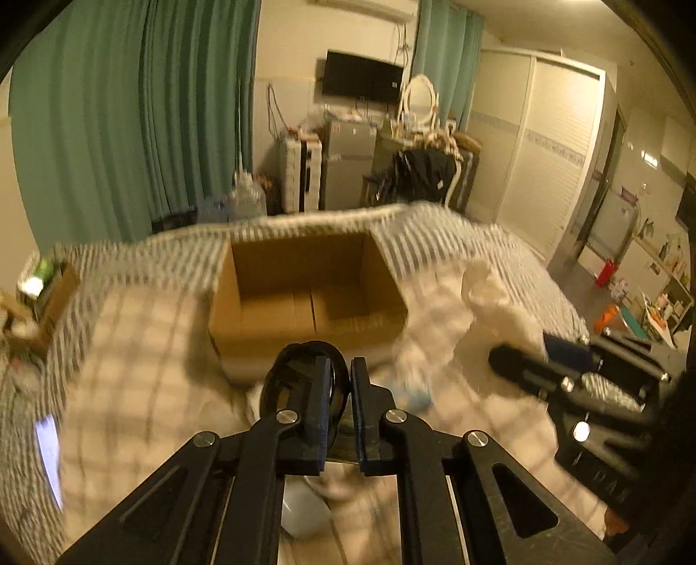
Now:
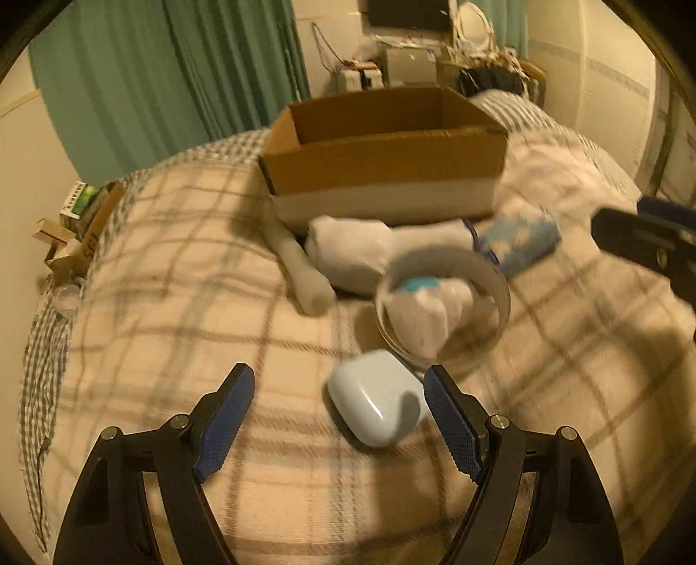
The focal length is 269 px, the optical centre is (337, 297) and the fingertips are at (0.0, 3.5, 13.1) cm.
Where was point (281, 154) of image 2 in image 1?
[228, 339]
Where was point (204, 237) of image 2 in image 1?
[167, 382]
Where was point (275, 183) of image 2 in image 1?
[220, 349]
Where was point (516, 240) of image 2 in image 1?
[398, 405]
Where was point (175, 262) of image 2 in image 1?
[151, 407]
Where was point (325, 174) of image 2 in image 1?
[260, 353]
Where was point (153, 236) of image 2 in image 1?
[123, 370]
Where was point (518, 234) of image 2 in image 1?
[400, 399]
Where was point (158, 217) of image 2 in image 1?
[122, 349]
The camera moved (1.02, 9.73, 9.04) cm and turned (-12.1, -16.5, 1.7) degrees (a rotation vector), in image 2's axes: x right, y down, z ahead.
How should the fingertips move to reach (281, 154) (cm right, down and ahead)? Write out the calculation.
In image 1: (228, 339)
Lens distortion: too large to triangulate
Depth by eye ≈ 18.4 cm
Right of the camera ≈ -4.3 cm
Down from the camera ≈ -11.1 cm
Offset = (right, down, depth) - fingertips = (-4.3, -11.1, 18.4) - (0.0, 3.5, 13.1) = (-4.3, -14.6, 5.3) cm
Would the fingertips close on that exact spot? no
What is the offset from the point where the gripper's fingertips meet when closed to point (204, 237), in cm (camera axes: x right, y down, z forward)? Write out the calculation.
In image 1: (167, 382)
Lens distortion: too large to triangulate
Depth by eye ≈ 21.2 cm
Right of the camera ≈ -11.7 cm
Down from the camera ≈ -5.3 cm
Offset = (right, down, depth) - fingertips = (-11.7, -5.3, 21.2) - (0.0, 3.5, 13.1) = (-11.7, -8.8, 8.1) cm
Would the fingertips close on that exact spot? no
